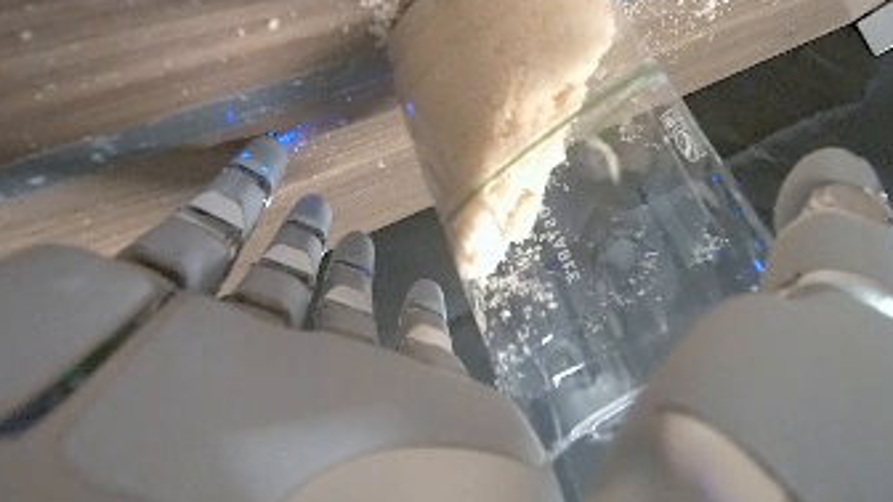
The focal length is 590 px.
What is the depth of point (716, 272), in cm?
14.0
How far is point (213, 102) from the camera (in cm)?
15.5
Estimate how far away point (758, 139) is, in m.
0.609
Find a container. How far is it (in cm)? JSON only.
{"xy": [607, 232], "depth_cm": 14.6}
